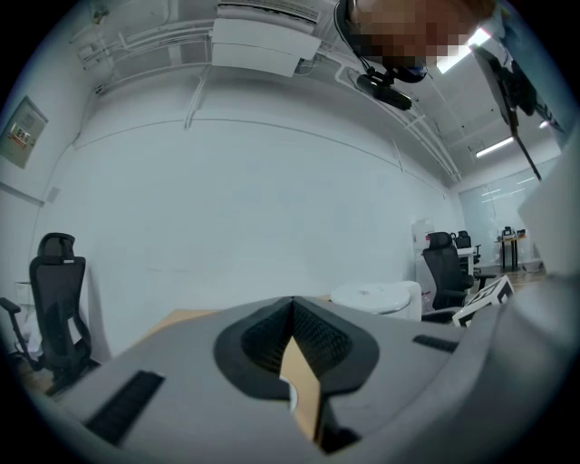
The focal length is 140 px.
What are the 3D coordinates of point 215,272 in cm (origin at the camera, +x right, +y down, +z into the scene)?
(-41.9, 22.8, 68.7)

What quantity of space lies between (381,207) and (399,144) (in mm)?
1592

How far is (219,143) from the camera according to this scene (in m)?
0.802

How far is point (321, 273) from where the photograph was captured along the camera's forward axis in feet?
2.900

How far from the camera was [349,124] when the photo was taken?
51.34 inches

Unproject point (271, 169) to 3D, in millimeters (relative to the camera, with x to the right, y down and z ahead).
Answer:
(-132, -425, 890)

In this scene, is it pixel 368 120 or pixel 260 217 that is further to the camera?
pixel 368 120

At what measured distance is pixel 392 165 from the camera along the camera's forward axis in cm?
144.1

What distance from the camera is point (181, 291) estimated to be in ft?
1.995

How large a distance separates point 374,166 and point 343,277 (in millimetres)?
1238

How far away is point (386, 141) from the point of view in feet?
5.029

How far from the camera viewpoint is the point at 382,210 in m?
1.194

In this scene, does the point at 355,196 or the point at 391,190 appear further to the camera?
the point at 391,190

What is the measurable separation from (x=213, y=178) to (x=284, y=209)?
1.615 feet

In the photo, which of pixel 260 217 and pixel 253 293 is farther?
pixel 260 217

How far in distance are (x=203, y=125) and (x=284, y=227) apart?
0.999 meters

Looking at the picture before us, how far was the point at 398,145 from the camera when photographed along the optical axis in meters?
1.663

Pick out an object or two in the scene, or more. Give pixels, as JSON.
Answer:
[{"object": "black swivel chair", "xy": [57, 300]}, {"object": "framed notice", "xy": [20, 131]}]
